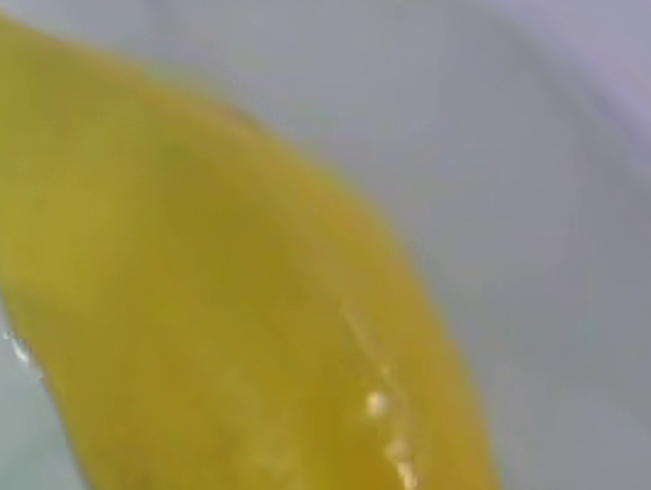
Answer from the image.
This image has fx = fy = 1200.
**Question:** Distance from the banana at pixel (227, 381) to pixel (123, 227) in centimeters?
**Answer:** 1.6 centimeters

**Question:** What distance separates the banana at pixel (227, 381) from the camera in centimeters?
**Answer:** 10.0 centimeters

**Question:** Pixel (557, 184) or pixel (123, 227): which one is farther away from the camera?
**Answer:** pixel (557, 184)

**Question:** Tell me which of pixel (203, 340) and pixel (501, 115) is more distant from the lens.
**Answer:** pixel (501, 115)

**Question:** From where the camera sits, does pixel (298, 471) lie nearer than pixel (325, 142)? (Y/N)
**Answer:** Y

